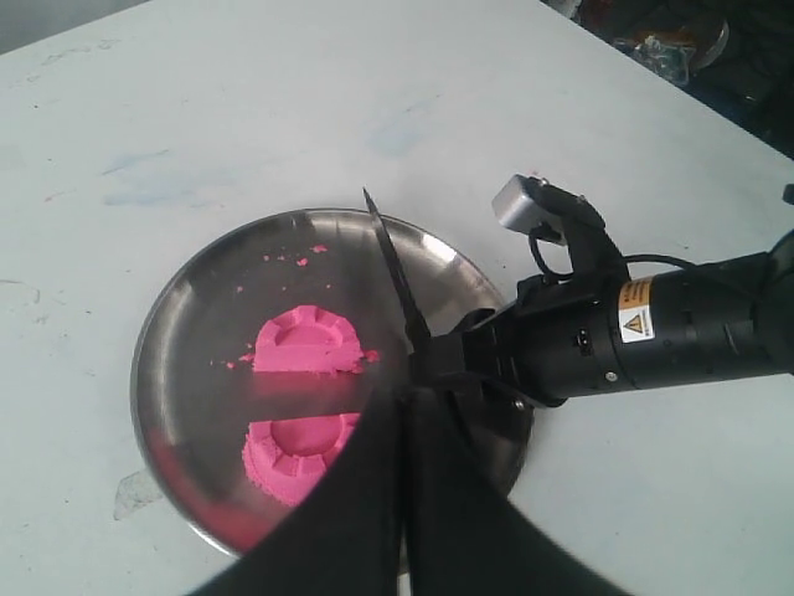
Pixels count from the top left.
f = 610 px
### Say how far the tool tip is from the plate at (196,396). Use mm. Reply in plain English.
The separation between the fingertips and the plate measures 302mm.

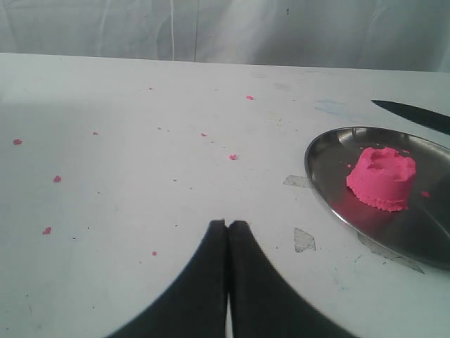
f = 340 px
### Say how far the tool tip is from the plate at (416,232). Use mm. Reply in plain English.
The separation between the fingertips and the plate measures 324mm.

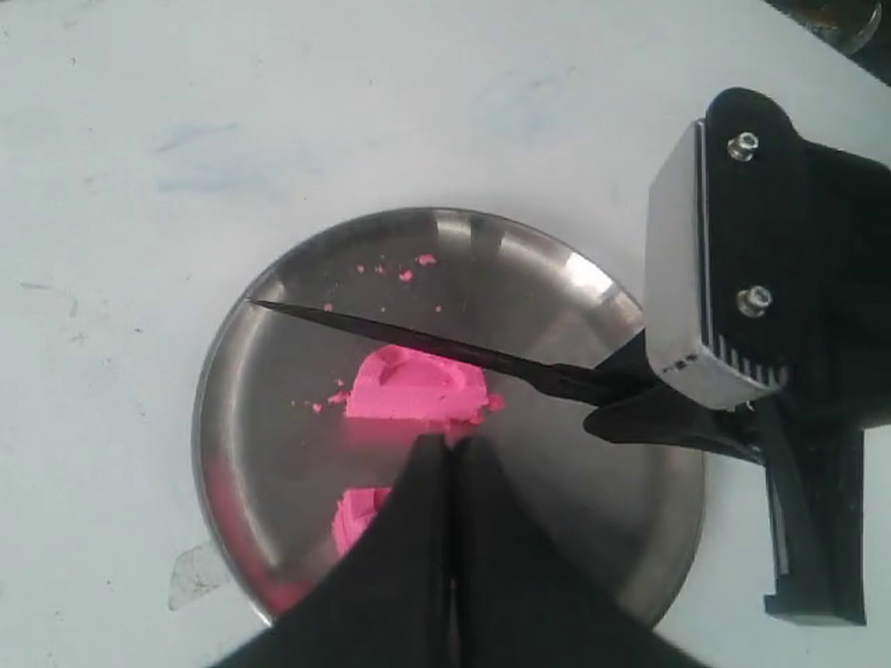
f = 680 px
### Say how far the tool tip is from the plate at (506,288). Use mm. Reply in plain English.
The separation between the fingertips and the plate measures 301mm.

